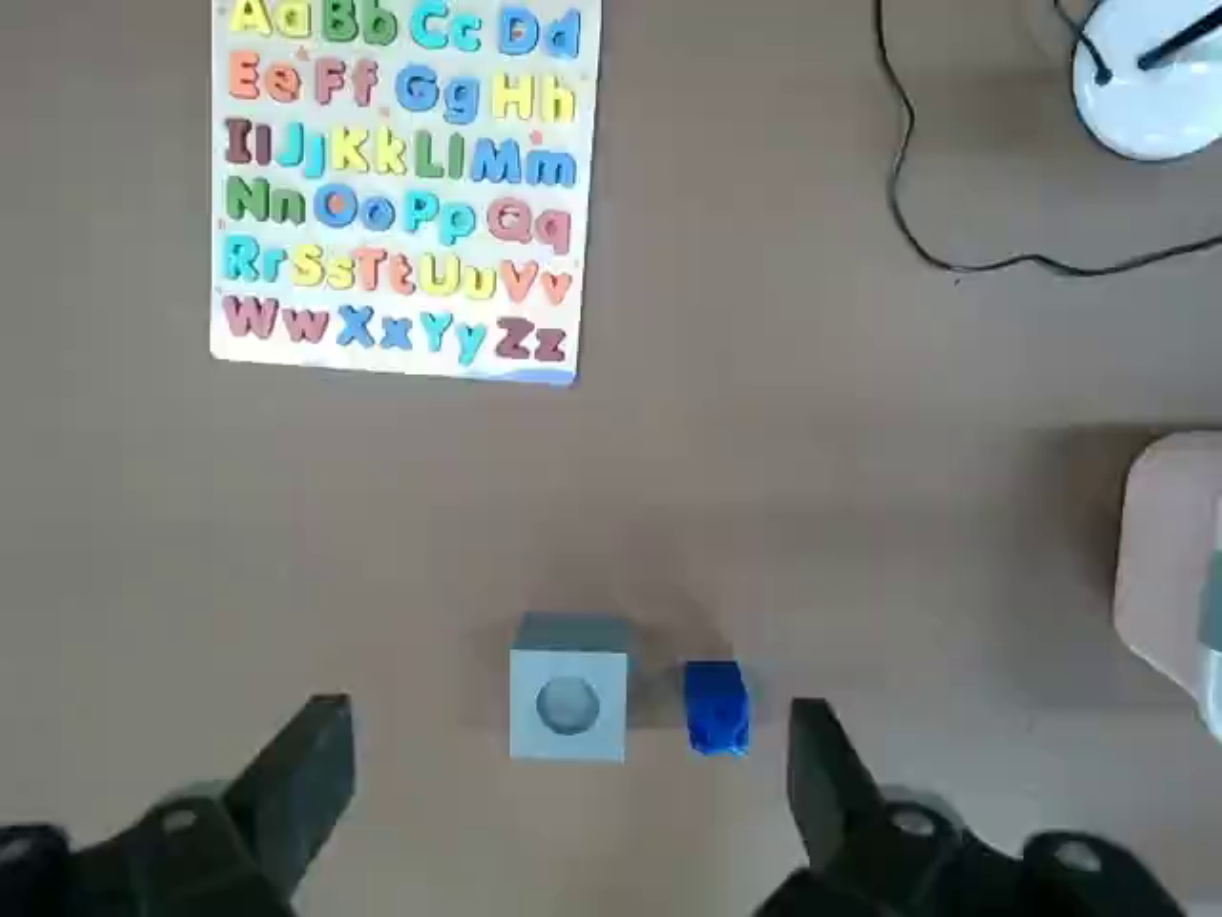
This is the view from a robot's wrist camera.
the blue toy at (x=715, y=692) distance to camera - 596 millimetres.
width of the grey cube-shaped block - 90 millimetres.
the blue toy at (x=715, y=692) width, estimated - 49 millimetres.
